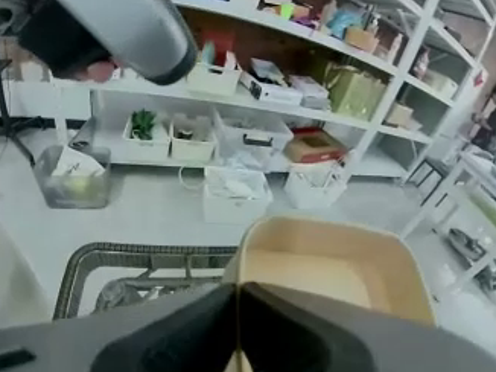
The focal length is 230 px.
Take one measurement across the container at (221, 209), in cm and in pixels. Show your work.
Physical span ~ 30.8 cm
Opposite edges: (235, 222), (239, 169)
Span in the image = sqrt((239 - 235)**2 + (222 - 169)**2) = 53 px
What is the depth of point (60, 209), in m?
1.04
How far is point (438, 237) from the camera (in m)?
1.61
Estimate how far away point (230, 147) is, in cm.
126.7
